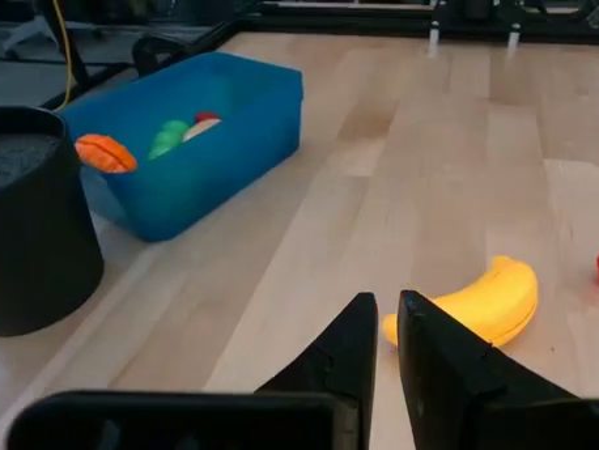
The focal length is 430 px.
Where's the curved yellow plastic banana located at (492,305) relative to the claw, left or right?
right
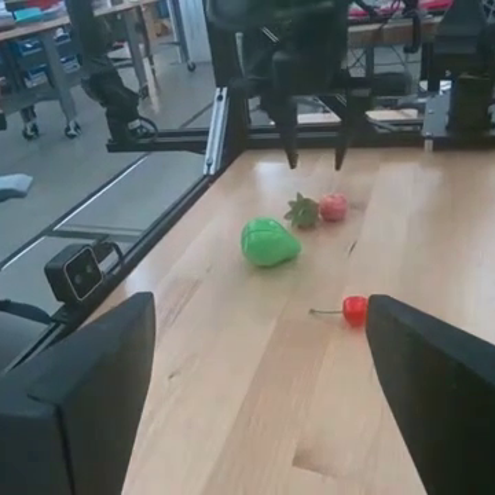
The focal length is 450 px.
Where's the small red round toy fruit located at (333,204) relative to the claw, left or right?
right
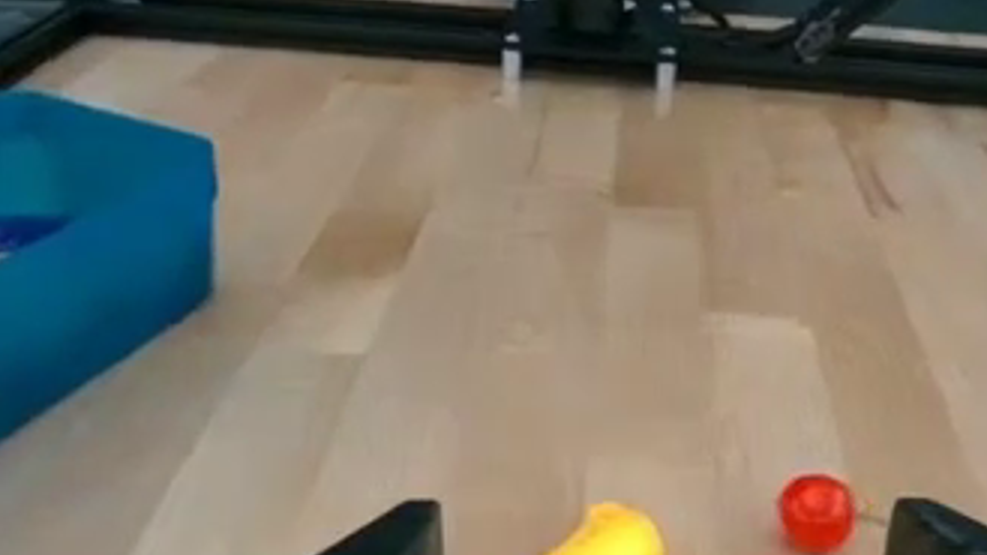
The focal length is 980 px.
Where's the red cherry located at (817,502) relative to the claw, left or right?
right
